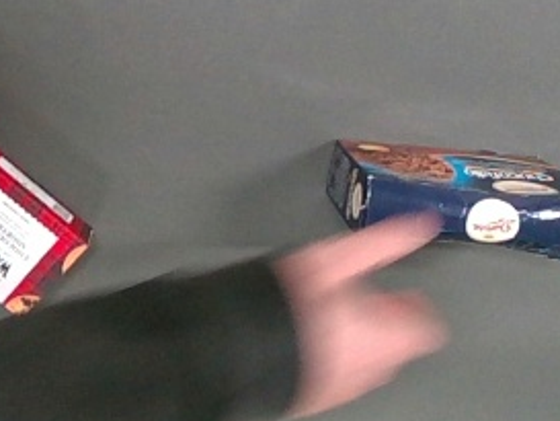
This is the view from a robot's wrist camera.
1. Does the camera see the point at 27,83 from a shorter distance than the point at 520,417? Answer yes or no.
yes
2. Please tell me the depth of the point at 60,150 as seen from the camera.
19.2 inches
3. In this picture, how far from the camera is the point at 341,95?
19.9 inches
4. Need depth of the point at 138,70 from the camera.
18.8 inches
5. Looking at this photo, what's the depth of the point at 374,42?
19.7 inches
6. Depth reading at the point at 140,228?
20.0 inches
